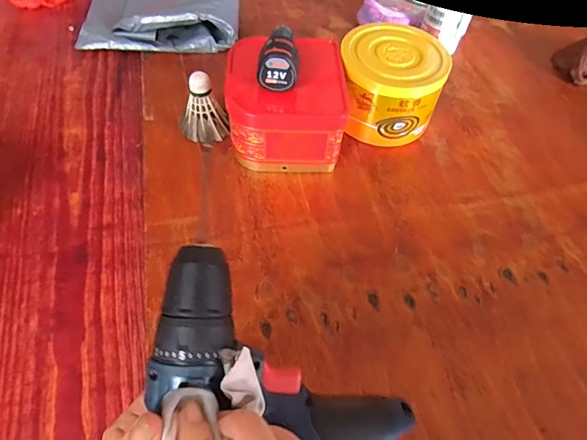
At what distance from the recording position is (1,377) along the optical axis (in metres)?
0.391

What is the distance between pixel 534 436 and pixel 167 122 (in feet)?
1.777

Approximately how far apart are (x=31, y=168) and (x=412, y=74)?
1.583 feet

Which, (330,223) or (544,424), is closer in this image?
(544,424)

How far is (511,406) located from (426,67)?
38.8 centimetres

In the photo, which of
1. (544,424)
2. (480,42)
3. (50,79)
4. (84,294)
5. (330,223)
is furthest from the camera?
(480,42)

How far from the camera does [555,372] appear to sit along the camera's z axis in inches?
16.55

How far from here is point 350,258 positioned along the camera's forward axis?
0.477 m

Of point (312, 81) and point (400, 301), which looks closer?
point (400, 301)

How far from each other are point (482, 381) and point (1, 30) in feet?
2.716

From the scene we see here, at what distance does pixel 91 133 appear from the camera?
56.8cm

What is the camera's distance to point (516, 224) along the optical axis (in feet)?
1.694

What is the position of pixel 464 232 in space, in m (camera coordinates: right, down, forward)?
(0.201, 0.014, 0.506)

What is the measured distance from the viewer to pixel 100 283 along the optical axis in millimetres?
448

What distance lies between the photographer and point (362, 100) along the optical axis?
53.2 cm

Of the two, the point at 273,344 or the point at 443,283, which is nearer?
the point at 273,344

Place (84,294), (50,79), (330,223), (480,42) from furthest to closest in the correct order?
(480,42) > (50,79) > (330,223) > (84,294)

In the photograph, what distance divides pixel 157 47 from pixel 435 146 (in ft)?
1.440

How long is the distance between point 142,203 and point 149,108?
6.47 inches

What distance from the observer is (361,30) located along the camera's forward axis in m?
0.553

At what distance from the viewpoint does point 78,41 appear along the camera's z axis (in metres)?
0.660

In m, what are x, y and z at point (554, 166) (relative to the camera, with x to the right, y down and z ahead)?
(0.354, -0.073, 0.584)

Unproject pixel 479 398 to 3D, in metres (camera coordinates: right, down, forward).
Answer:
(0.172, 0.165, 0.399)
